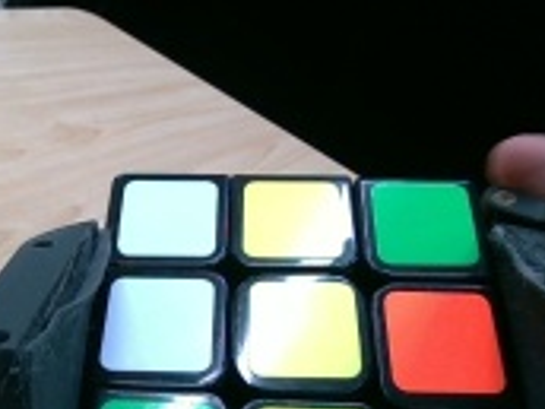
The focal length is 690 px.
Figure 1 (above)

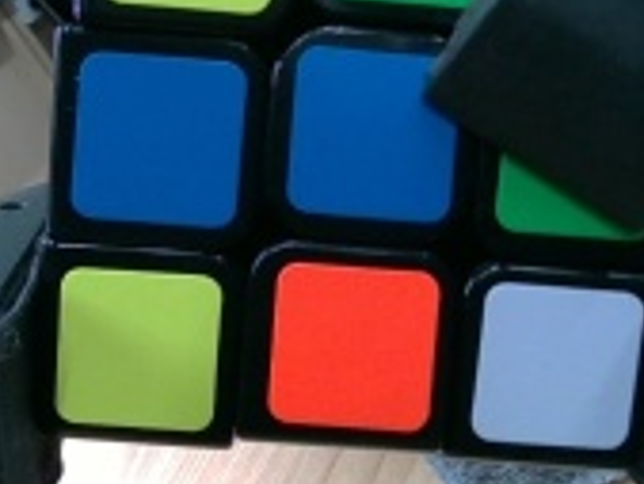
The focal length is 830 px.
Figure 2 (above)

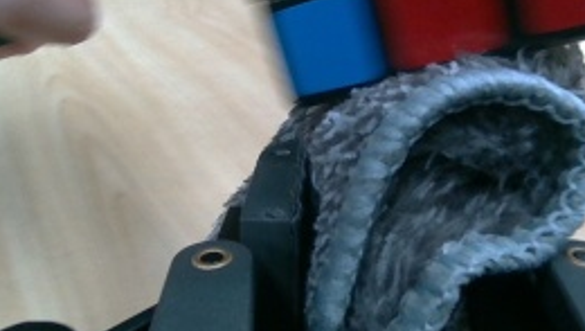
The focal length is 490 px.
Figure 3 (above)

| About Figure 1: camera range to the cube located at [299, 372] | 9.0 cm |
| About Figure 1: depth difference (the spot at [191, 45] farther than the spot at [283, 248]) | 115.3 cm |
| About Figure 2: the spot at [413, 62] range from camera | 7.6 cm |
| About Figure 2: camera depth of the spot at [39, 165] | 187.8 cm |
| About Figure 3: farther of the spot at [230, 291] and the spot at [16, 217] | the spot at [16, 217] |
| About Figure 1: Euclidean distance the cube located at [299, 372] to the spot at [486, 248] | 3.6 cm |
